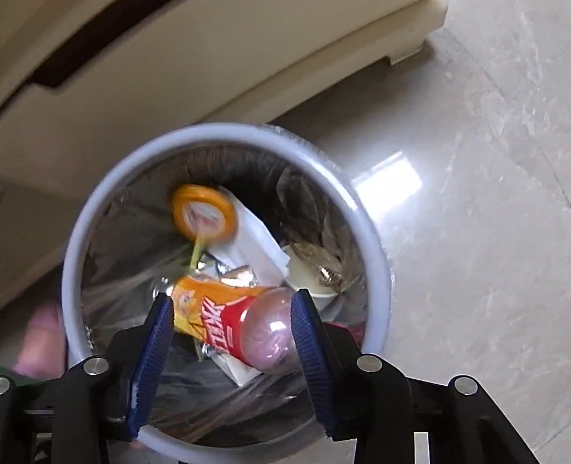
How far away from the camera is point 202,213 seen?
29.5 centimetres

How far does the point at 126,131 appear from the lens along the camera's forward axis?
0.319 metres

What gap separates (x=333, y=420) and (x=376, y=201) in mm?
394

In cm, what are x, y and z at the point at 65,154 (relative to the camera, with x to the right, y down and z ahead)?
(-22.6, -8.1, 29.1)

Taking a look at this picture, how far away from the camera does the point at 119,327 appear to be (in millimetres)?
268

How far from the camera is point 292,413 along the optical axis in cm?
22.0

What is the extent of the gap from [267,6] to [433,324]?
1.349 ft

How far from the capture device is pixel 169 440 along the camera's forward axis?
19.8 cm

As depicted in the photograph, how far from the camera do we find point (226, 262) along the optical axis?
32.7 centimetres

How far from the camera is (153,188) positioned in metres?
0.257

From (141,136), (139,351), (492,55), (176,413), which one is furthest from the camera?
(492,55)

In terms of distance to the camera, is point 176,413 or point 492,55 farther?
point 492,55

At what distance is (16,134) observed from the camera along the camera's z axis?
0.228m

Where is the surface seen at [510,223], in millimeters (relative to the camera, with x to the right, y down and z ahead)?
(319, -8, 399)

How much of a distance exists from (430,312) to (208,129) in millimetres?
355

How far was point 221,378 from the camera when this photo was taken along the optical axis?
0.323m

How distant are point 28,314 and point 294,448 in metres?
0.568

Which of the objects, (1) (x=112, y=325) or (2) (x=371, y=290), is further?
(1) (x=112, y=325)

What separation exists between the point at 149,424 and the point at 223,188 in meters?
0.211

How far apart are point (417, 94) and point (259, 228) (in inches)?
13.25

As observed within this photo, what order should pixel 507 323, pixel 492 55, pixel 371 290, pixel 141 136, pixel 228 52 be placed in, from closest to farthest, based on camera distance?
pixel 371 290 → pixel 228 52 → pixel 141 136 → pixel 507 323 → pixel 492 55

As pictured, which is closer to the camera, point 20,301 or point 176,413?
point 176,413

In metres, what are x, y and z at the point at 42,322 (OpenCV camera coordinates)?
(-0.419, 0.168, 0.467)
